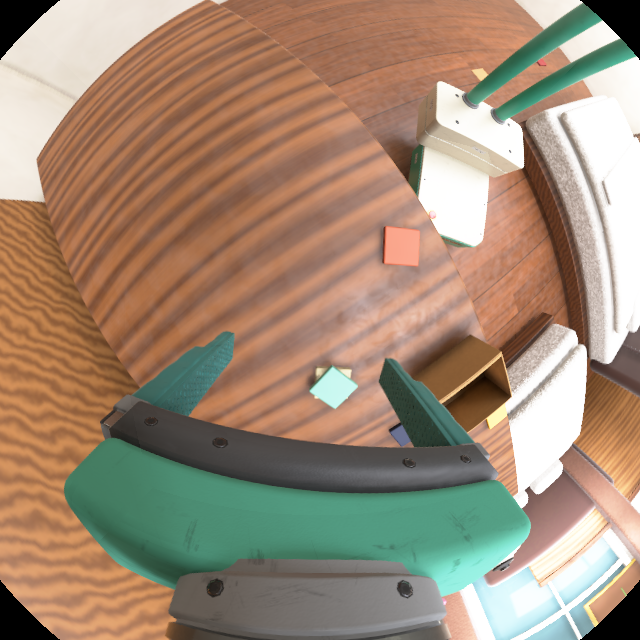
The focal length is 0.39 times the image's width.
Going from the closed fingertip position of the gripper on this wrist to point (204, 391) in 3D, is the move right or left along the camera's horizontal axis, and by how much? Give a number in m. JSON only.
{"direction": "left", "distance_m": 0.062}

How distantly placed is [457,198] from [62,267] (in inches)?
56.55

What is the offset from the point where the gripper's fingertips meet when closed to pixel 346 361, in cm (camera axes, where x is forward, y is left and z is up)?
(22.6, -5.6, -4.0)

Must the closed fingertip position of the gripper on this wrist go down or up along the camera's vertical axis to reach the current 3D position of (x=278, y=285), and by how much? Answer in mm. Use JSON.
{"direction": "up", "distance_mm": 89}

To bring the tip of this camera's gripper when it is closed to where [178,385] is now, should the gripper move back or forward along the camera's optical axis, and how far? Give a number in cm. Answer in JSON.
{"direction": "back", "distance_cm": 10.2}

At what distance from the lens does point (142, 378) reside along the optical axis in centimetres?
42.9

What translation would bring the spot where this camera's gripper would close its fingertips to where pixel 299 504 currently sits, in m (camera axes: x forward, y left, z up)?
(-0.159, -0.005, -0.010)

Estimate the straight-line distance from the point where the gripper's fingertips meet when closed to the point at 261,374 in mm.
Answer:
255

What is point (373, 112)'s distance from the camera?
3.055ft

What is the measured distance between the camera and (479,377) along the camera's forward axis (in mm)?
453

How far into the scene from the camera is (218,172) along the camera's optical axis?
1.125ft

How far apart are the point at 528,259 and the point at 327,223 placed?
4.987 feet

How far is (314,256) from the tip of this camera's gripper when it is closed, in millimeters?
225

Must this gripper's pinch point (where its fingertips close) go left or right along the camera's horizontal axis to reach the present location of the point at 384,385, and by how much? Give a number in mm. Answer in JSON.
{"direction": "right", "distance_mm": 63}

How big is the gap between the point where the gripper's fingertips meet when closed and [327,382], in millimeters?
223

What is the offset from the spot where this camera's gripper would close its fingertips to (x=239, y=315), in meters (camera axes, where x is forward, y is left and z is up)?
(0.199, 0.126, 0.040)

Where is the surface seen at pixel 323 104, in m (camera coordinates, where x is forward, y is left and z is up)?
(0.318, -0.006, 0.374)

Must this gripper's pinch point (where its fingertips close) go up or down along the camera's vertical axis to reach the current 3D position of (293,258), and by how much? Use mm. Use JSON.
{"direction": "up", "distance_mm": 131}

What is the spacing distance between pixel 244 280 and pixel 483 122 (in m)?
1.038

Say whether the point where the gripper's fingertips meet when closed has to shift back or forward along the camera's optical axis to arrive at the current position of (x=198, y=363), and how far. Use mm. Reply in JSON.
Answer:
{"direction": "back", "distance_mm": 75}
